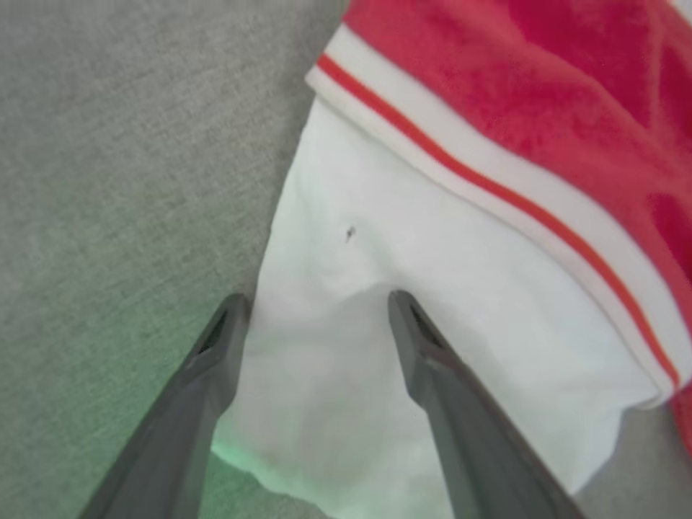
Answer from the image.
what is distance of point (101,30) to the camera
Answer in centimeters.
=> 13 cm
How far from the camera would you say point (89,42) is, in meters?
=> 0.13 m
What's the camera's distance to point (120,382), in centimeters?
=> 12 cm
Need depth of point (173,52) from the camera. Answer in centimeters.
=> 13 cm
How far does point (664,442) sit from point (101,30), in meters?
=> 0.29 m
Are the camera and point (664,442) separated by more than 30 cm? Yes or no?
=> no
